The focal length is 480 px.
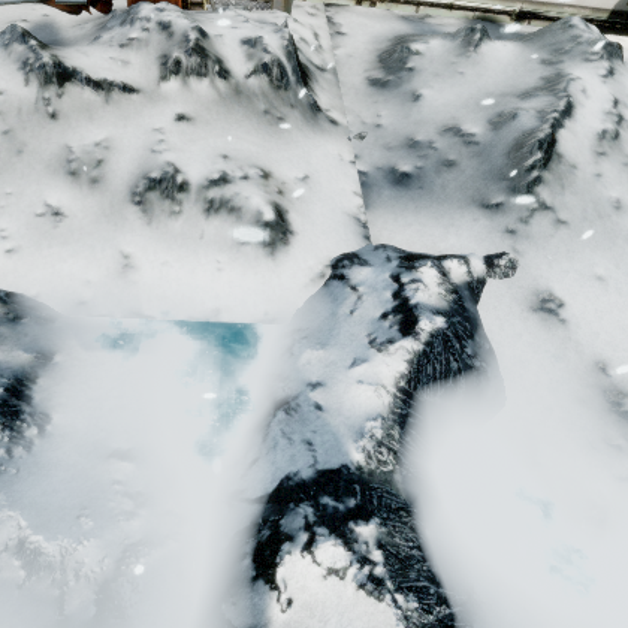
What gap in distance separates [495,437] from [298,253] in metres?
1.90

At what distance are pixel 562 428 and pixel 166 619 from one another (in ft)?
8.55

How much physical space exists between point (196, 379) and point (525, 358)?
2.36 m

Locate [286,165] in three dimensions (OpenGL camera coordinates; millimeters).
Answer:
(-269, 1392, -4320)

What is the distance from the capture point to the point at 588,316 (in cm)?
388

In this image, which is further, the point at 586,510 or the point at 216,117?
the point at 216,117

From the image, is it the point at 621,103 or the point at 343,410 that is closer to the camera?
the point at 343,410

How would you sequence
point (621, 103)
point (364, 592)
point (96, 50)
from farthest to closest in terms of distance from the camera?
point (621, 103) > point (96, 50) > point (364, 592)

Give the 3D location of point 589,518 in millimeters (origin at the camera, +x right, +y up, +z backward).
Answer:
(1568, -1153, -2994)

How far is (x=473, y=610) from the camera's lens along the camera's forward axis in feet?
8.08

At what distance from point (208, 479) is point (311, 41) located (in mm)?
5489

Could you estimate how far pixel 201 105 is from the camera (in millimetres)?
4274

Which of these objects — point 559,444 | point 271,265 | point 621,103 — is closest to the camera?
point 559,444

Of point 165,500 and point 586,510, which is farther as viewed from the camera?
point 586,510

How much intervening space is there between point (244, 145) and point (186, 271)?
1.44 m

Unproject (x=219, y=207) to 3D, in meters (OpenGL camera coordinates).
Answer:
(-0.77, 0.87, -3.74)

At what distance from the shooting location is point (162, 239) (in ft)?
11.9

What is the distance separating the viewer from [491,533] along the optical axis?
293cm

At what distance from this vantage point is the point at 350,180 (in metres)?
4.60

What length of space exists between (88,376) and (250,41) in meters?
3.53

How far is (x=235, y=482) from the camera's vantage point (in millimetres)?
2720

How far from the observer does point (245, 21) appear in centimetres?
486

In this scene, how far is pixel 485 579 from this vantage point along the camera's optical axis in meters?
2.66
